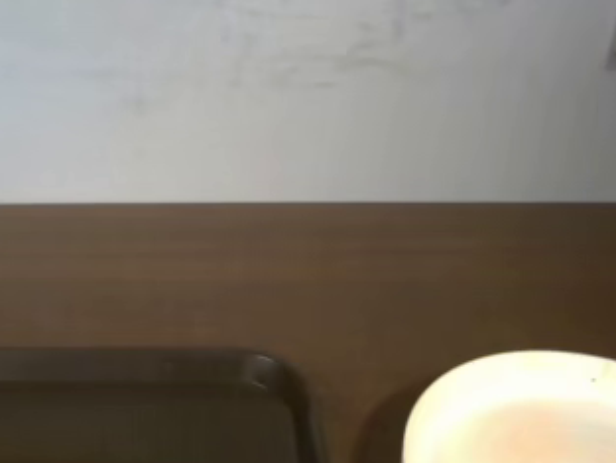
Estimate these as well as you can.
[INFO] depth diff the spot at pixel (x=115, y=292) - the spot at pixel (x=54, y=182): -13.5 centimetres.
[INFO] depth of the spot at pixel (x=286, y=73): 58.1 centimetres.
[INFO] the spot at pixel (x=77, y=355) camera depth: 37.2 centimetres.
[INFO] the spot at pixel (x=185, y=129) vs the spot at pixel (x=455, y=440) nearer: The spot at pixel (x=455, y=440).
